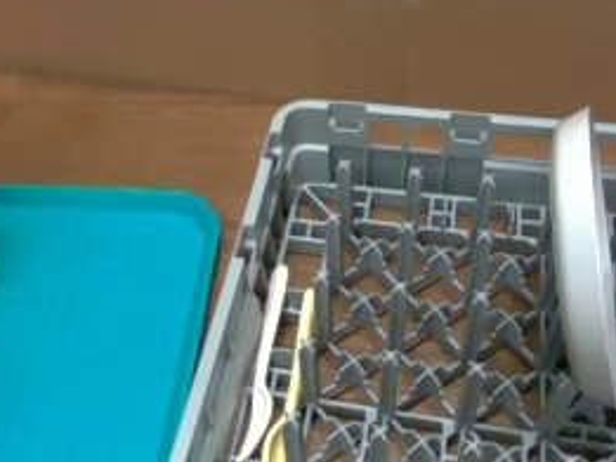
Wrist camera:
Input: Point x=50, y=114 or point x=501, y=27, farther from camera?
Output: Point x=50, y=114 is deeper.
Input: From where this photo was taken, how far away is point x=333, y=192?
Output: Close to 0.641m.
Input: Report the depth difference of point x=1, y=159 with respect to point x=333, y=260.
Output: Something like 0.143m.
Input: What's the distance between point x=333, y=260 and point x=1, y=159?
Output: Looks like 0.363m.
Input: Estimate the distance that separates point x=50, y=114 and point x=336, y=394.
Output: That's roughly 0.434m.
